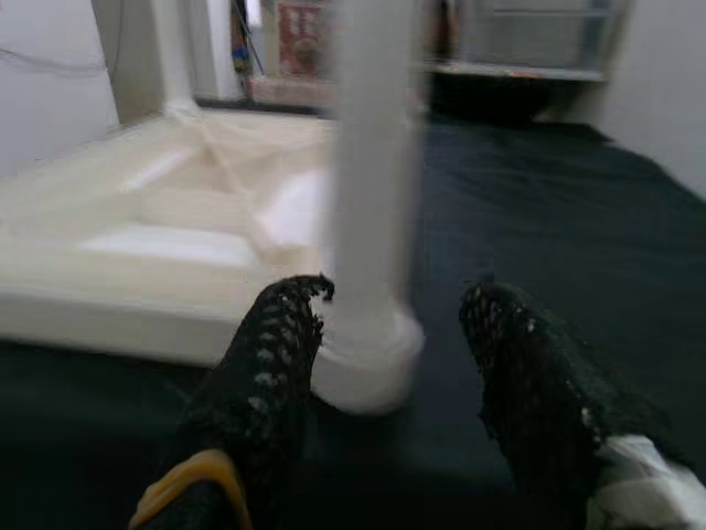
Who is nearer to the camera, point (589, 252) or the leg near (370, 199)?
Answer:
the leg near (370, 199)
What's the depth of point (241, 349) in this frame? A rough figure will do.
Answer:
7 centimetres
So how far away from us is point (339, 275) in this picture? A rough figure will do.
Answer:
17 centimetres
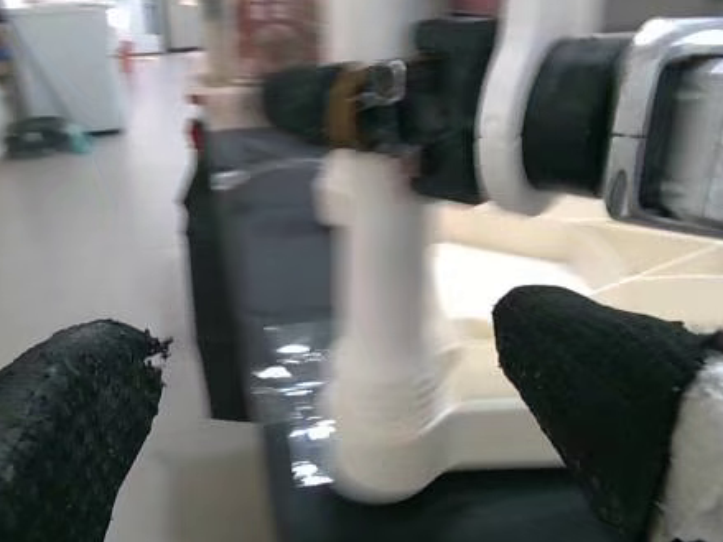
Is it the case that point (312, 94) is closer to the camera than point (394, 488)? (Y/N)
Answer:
Y
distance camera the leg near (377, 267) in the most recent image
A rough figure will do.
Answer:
27 centimetres
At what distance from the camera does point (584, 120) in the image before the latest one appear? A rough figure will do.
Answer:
88 centimetres
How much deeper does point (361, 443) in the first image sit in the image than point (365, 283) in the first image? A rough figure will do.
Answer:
3 centimetres
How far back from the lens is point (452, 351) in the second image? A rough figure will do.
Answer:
31 centimetres
